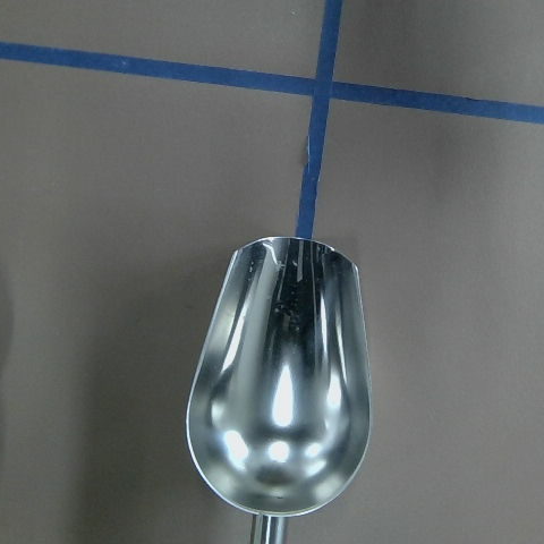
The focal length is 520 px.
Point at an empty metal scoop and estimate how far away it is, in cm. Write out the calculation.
Location: (275, 373)
Edge pixels: (260, 514), (313, 241)
Size in pixels = sqrt((313 - 260)^2 + (514 - 241)^2) = 278 px
Real size: about 14.9 cm
Distance from the camera = focal length * real size / size in pixels = 520 * 14.9 / 278 = 27.9 cm
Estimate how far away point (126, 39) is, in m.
0.309
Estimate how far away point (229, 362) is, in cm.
28.7
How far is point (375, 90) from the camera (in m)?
0.309
